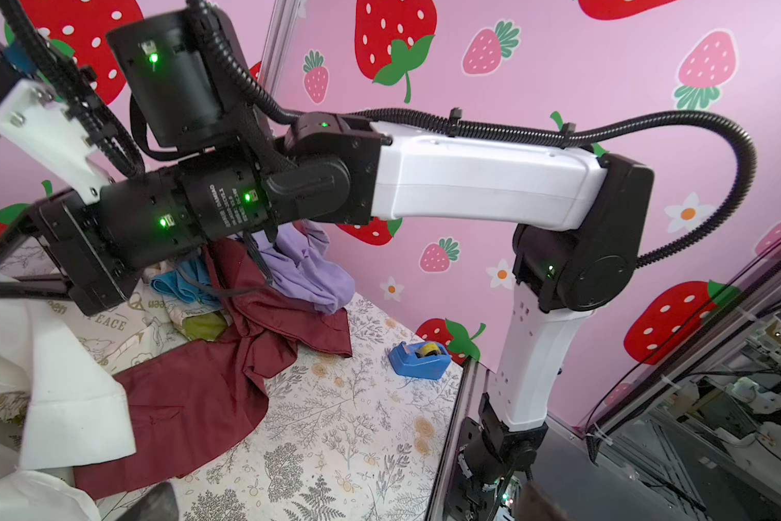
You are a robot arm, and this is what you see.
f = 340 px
By how much, and which way, is the cloth at (x=196, y=397) off to the side of the gripper?
It's 191 mm left.

What is the forward (approach-axis) distance from the jaw tips to the cloth at (x=196, y=397)?
Roughly 281 mm.

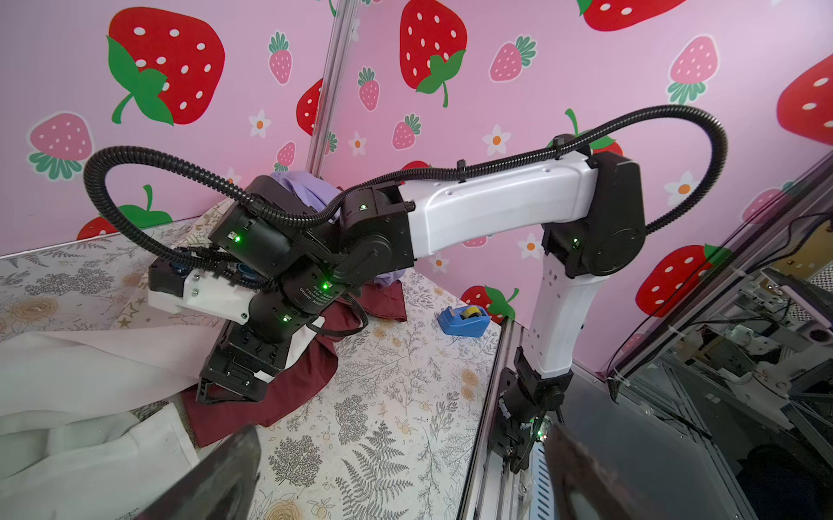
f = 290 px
By how much, and which way, is the cloth at (x=96, y=482) off to the side of the gripper?
It's 302 mm left.

What is the forward (approach-axis) distance from the jaw tips to the cloth at (x=96, y=482)?
Roughly 109 mm.

